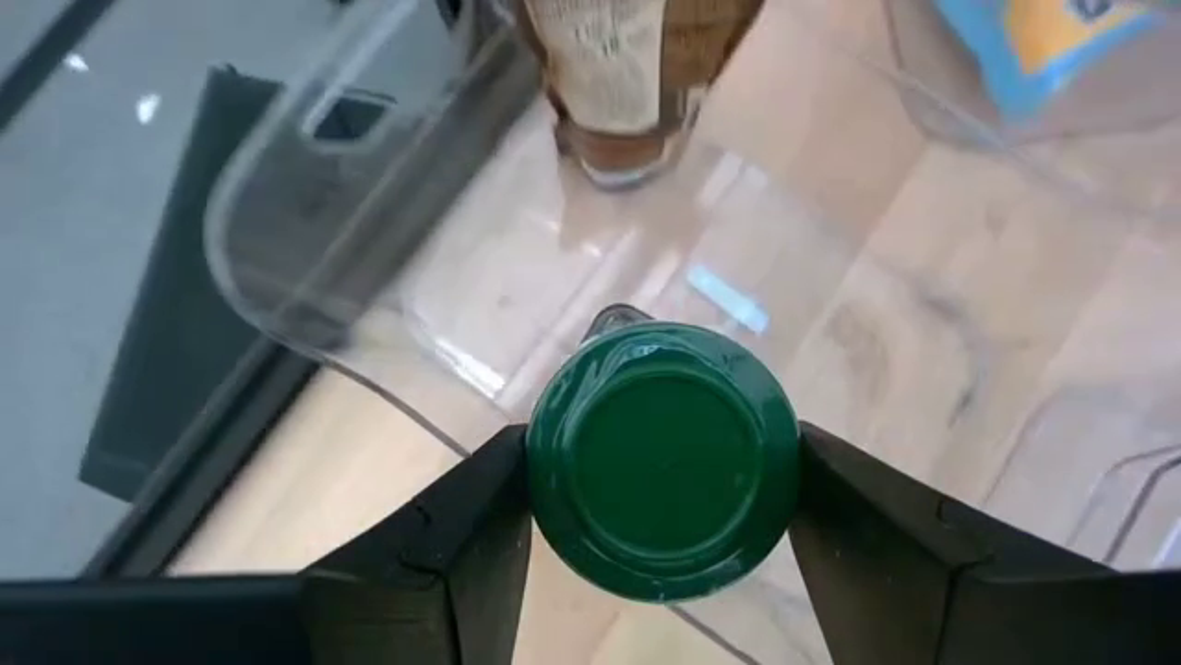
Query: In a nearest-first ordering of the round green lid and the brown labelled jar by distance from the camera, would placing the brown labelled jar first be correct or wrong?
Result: Wrong.
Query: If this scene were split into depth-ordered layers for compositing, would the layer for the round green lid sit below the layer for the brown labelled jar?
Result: No.
